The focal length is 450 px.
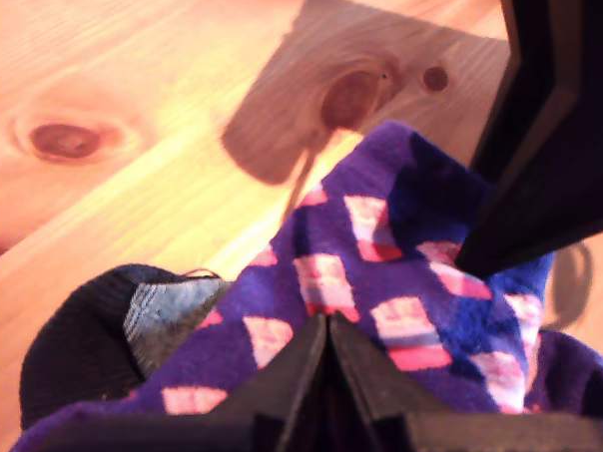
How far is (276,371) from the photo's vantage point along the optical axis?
0.309 ft

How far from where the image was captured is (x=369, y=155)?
151 mm

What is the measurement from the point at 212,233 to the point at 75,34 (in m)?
0.105

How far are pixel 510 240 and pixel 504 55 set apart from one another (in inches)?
4.80

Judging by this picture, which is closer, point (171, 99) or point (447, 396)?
point (447, 396)

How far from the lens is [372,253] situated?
13.9 cm

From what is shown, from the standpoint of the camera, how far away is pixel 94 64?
18.2 centimetres

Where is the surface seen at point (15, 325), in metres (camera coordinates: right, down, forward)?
(-0.086, 0.030, 0.140)

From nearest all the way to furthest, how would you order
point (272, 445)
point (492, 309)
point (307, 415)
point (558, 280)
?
point (272, 445) < point (307, 415) < point (492, 309) < point (558, 280)

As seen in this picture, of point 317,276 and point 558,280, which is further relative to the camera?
point 558,280

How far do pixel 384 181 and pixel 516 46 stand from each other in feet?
0.180

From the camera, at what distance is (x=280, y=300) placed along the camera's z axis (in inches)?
5.13

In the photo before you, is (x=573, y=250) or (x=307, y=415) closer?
(x=307, y=415)

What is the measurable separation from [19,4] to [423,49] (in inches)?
6.79

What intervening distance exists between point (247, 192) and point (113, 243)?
0.048 metres

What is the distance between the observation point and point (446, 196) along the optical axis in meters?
0.145

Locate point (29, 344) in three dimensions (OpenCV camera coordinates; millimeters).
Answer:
(-81, 36, 138)

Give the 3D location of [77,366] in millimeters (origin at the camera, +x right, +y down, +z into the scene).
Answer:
(-57, 36, 117)

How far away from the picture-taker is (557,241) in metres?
0.119

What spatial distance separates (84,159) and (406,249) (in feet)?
0.385

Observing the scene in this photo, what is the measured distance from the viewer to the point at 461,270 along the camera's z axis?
0.134 metres

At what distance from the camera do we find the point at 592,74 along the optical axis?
0.287 ft

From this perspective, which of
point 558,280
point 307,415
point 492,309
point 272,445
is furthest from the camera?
point 558,280
